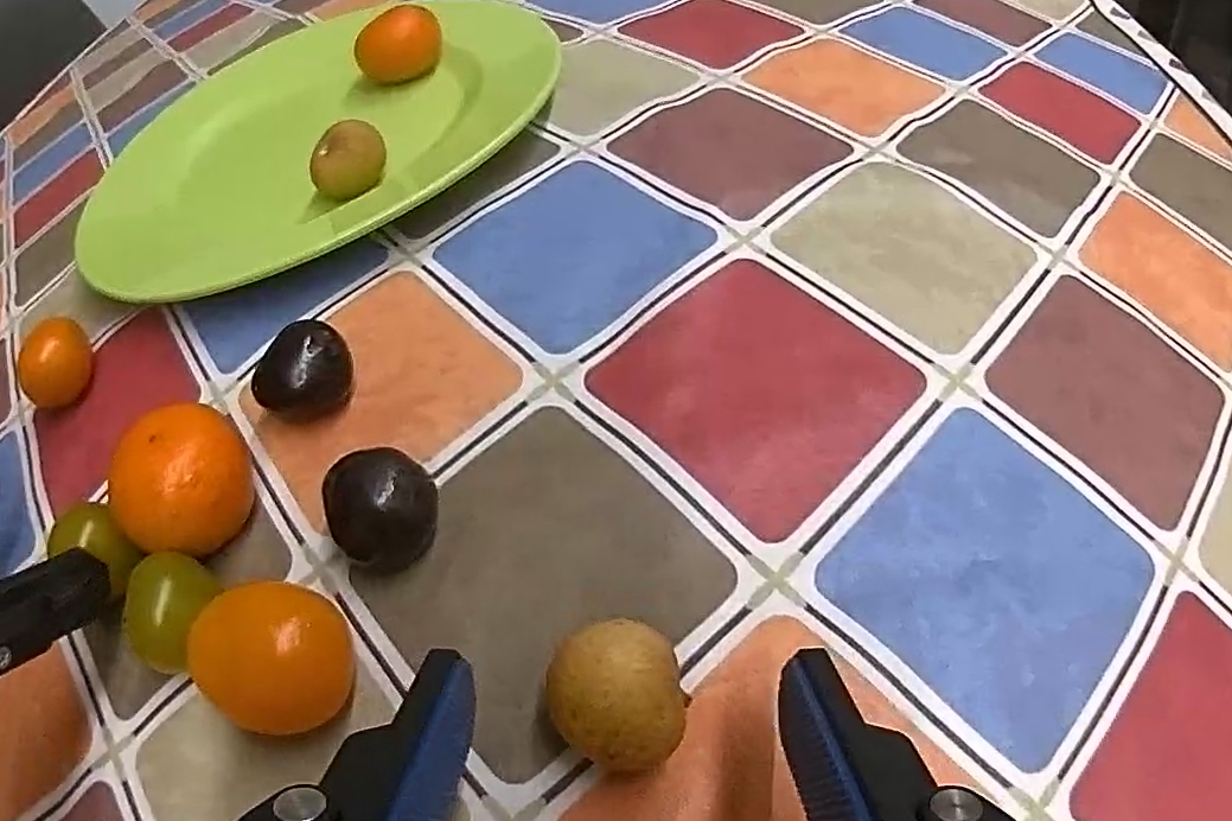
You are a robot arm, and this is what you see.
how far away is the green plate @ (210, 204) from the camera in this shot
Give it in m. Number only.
0.253
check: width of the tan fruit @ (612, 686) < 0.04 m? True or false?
True.
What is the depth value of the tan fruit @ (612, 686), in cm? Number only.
12.2
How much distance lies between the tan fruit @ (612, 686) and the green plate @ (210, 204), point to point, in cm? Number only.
25.9
